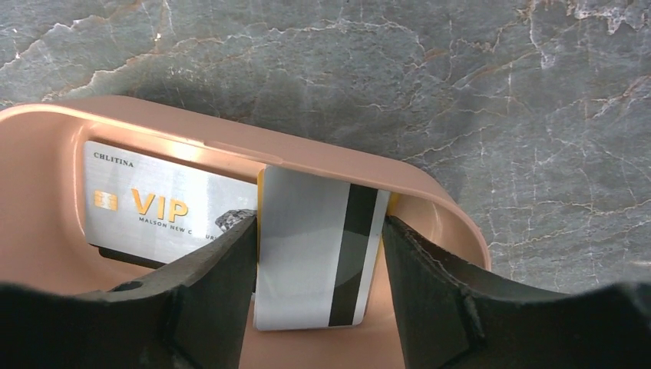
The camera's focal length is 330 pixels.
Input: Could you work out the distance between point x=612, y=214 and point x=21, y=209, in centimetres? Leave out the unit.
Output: 25.8
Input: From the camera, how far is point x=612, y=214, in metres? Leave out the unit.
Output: 0.152
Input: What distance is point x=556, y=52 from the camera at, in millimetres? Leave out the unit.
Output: 130
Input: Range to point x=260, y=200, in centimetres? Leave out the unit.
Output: 14.3
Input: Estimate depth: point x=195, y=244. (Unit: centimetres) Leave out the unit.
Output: 15.9
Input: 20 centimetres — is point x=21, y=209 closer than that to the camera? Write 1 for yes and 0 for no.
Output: 1
